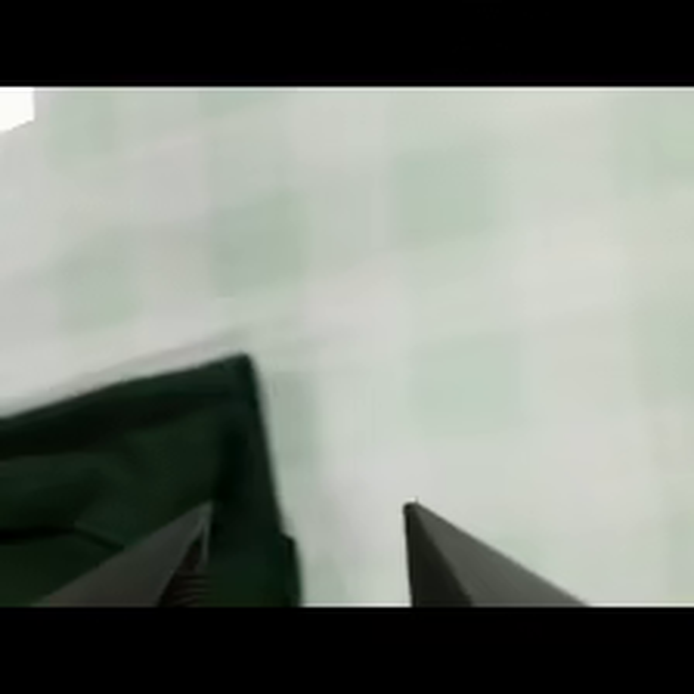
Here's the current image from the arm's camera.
Checking: how far is the surface at <196, 537> from my camera right now?
6.8 inches.
The surface at <48, 329> is how far from the surface at <590, 469>?
9.7 inches.
How far into the scene is the surface at <559, 574>, counting from the camera?
10.4 inches.
Estimate the distance between the camera and the surface at <48, 329>.
13.3 inches.
Using depth, how far is the surface at <515, 119> from the surface at <196, 537>?
8.1 inches.
how far away is the surface at <590, 469> from the camera in this shot
10.3 inches.
Not the pixel distance, the real one: how far is the surface at <497, 494> from the surface at <286, 153>?
6.6 inches.
